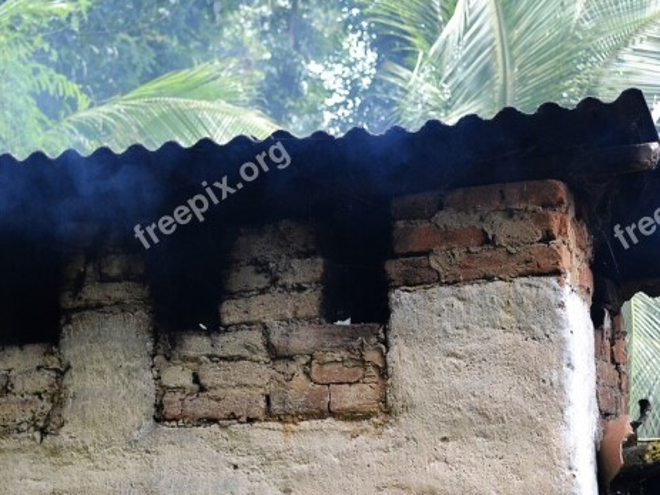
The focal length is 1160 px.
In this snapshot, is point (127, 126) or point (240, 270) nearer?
point (240, 270)

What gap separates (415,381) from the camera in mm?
3747

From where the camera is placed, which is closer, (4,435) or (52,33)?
(4,435)

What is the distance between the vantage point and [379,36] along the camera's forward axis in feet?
58.3

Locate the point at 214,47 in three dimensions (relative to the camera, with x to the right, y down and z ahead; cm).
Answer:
(-175, -303, 1750)

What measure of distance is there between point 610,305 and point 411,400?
1637mm

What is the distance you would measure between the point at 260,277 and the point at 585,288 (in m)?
1.15

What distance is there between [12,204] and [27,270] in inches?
10.3

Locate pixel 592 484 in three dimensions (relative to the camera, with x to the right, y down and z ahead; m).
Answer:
(0.86, 0.78, 3.87)

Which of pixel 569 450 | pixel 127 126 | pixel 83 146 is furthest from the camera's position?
pixel 83 146

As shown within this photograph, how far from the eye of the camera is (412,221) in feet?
12.9

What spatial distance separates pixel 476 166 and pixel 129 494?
1.60 m

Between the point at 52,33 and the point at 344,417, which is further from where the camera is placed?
the point at 52,33

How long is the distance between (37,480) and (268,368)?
2.94ft

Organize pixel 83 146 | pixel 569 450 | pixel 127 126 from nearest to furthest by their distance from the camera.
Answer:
pixel 569 450 < pixel 127 126 < pixel 83 146

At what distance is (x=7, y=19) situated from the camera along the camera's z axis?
1486 cm

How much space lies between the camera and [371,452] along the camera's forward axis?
370cm

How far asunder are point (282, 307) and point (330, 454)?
54 centimetres

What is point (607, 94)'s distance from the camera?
37.9ft

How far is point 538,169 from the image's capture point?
393 cm

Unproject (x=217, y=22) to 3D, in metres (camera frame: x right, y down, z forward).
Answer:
(-1.69, -3.38, 17.30)

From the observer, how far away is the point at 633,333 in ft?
37.5

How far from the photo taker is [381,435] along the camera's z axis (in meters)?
3.71
